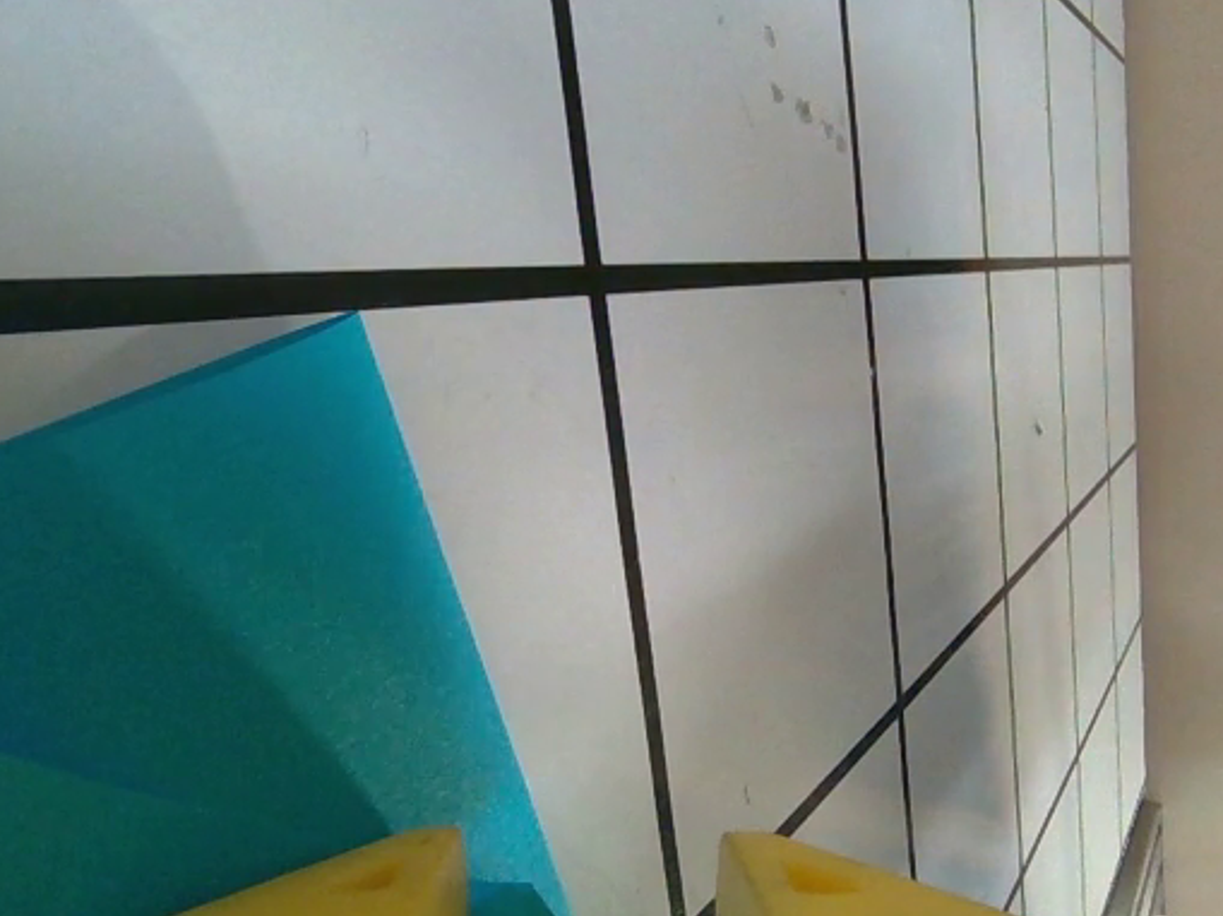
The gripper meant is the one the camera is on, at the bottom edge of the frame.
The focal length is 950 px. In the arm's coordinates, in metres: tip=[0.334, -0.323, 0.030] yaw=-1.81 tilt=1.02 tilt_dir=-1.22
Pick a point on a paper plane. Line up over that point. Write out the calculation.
Paper plane: at (97, 647)
Where the gripper would land: (437, 842)
Error right in the image ≈ -0.040 m
Error up in the image ≈ 0.025 m
Image right, in the arm's axes = (cos(yaw), sin(yaw)) = (cos(-1.81), sin(-1.81)) = (-0.237, -0.972)
Image up, in the arm's axes = (-sin(yaw), cos(yaw)) = (0.972, -0.237)
Move = error right × image right + error up × image up = -0.040 × (-0.237, -0.972) + 0.025 × (0.972, -0.237) = (0.034, 0.033) m
Target = tip + move = (0.334, -0.323) + (0.034, 0.033) = (0.368, -0.290) m
Length of the move = √(0.034² + 0.033²) = 0.047 m
Lined up already (within 0.02 m)? 0.047 ≥ 0.02, so no
